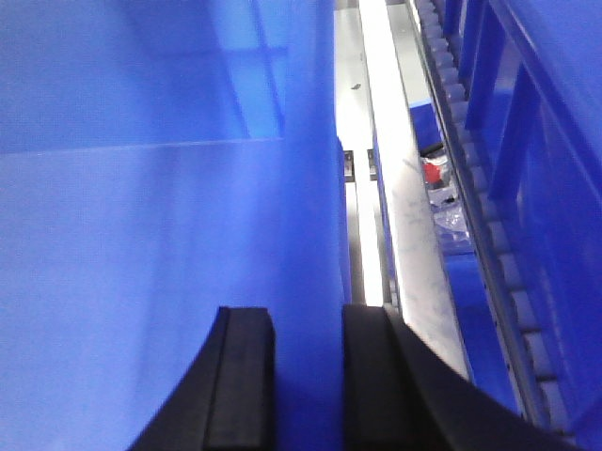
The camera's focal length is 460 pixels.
<question>what's the real distance the spot at pixel 517,278 to the spot at pixel 396,436
Report lengths in millimeters. A rough figure will do. Leave out the unit.</question>
<answer>342</answer>
<question>Looking at this photo, what's the depth of the spot at pixel 517,278, in millimeters? A rough figure will do. Leave out the unit.</question>
<answer>373</answer>
<question>distance from camera to the spot at pixel 371,97, in millimeters? A rough figure will do. Leave out the unit.</question>
<answer>492</answer>
<question>What depth would a depth sensor at the camera report for the spot at pixel 396,436, in millimeters? A rough figure will do. Leave out the unit.</question>
<answer>71</answer>
<question>Determine the distance from the spot at pixel 62,73 to the spot at pixel 371,97. Report lengths in millimeters. A rough figure will do. Leave out the unit.</question>
<answer>306</answer>
<question>Is the spot at pixel 531,233 more than 600 millimetres from where the picture was taken?</question>
<answer>no</answer>
<question>How far does the spot at pixel 376,90 lie from the point of view of this shot, in millimeters? A rough figure will do. Leave out the unit.</question>
<answer>494</answer>
<question>Find the distance between the spot at pixel 174,112 and the camera. Report lengths in millimeters. A rough figure will do. Leave out the unit.</question>
<answer>309</answer>
